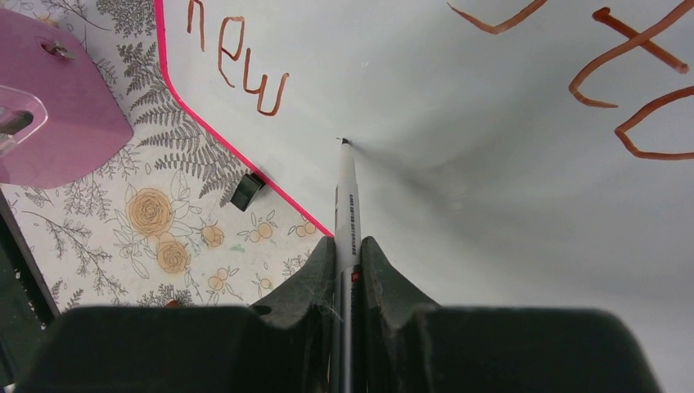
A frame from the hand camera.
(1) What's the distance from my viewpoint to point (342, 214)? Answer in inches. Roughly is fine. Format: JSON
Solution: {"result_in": 6}
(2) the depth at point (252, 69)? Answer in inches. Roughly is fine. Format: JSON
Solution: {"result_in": 7}
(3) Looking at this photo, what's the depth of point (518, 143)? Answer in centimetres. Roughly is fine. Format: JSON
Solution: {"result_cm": 13}
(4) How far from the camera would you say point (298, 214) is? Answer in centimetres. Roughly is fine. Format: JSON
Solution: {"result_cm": 28}
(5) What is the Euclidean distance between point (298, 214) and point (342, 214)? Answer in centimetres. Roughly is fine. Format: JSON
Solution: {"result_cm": 15}
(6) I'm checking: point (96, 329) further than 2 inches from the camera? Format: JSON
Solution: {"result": false}
